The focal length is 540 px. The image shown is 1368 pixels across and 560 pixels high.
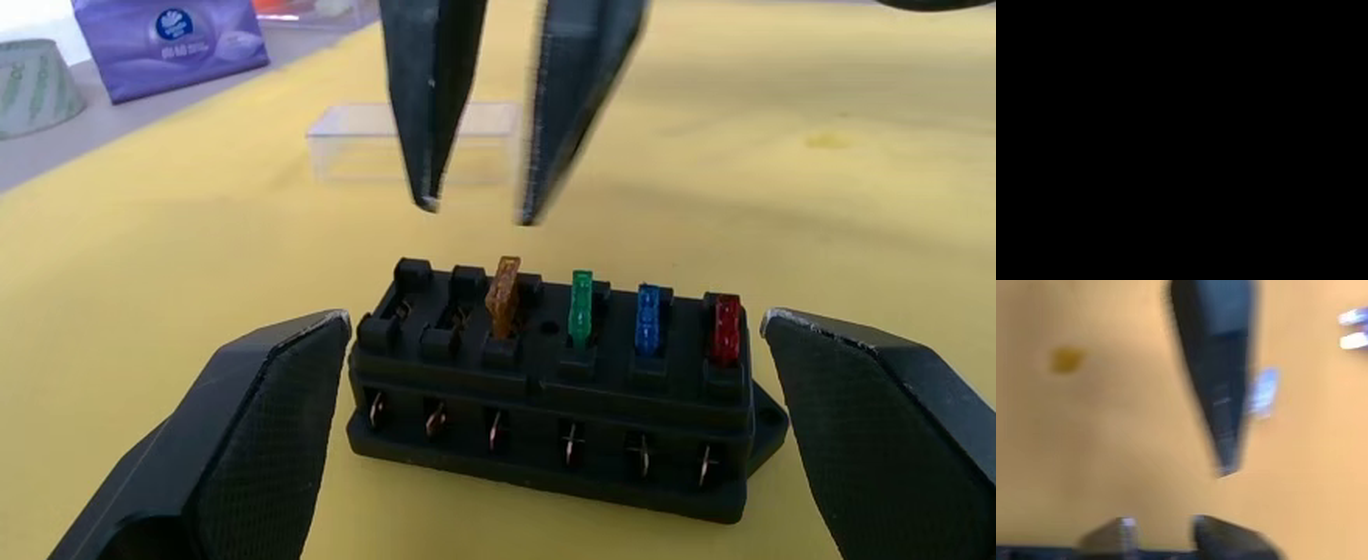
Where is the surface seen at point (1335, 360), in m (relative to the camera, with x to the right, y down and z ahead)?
(0.056, -0.021, 0.213)

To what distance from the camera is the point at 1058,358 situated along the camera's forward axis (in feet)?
0.621

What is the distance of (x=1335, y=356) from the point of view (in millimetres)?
214

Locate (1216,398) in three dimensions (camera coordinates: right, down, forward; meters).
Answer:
(0.008, -0.005, 0.126)

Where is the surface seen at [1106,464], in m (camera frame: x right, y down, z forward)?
(-0.025, 0.015, 0.181)

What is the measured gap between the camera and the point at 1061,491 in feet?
0.573

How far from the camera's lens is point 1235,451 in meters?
0.127

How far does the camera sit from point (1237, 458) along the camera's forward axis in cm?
12.8

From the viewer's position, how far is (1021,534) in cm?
16.7

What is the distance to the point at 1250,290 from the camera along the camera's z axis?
0.127 metres

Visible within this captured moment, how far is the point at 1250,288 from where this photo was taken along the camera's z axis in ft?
0.416

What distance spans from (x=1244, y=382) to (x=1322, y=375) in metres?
0.091

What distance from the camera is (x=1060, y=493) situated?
0.572 feet
